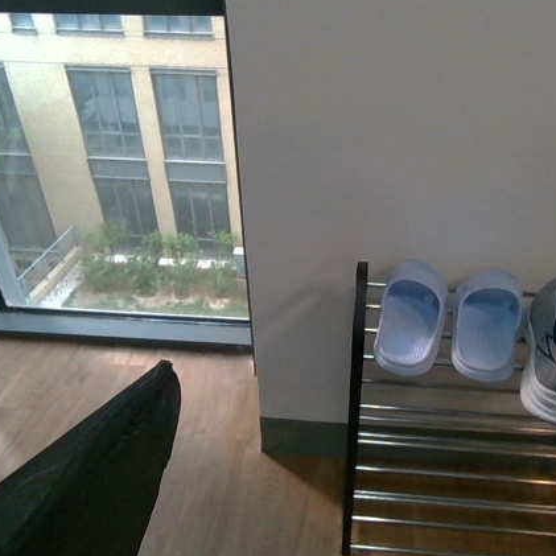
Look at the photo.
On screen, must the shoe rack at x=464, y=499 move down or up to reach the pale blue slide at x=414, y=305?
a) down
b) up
b
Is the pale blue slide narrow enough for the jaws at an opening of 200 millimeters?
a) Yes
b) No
a
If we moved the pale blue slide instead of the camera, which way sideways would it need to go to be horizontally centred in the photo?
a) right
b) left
b
